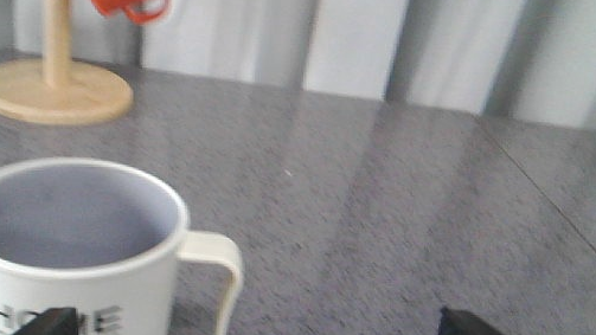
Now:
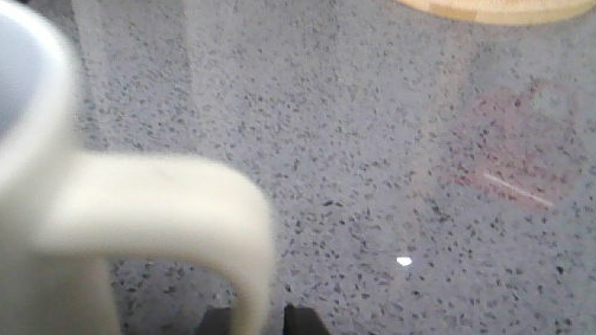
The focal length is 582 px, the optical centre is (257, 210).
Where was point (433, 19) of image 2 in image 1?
[7, 118]
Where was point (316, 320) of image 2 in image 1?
on the gripper
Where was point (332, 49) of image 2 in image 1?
out of view
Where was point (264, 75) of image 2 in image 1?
out of view
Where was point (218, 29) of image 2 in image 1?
out of view
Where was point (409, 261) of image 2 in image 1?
out of view
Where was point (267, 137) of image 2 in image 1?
out of view
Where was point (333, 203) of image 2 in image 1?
out of view
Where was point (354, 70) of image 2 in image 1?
out of view
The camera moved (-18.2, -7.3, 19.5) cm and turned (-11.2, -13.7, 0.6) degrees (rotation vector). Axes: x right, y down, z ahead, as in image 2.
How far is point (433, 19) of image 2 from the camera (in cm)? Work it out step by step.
In image 1: (7, 118)
Lens distortion: small
With the camera's turn undone = (7, 118) rotated by (11.2, 13.7, -0.6) degrees = (150, 9)
Parallax in x = 150 − 433 = -283 px
Pixels from centre = 150 − 257 = -107 px
Depth = (focal length × move right − pixels from centre × move ahead) ÷ parallax = (582 × (-18.2) − (-107) × 19.5) ÷ (-283) = (-10592.4 − (-2086.5)) ÷ (-283) = -8505.9 ÷ (-283) = 30.1 cm
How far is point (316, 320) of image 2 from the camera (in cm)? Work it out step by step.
In image 1: it moves with the camera, so can't triangulate
Depth ≈ 10.8 cm
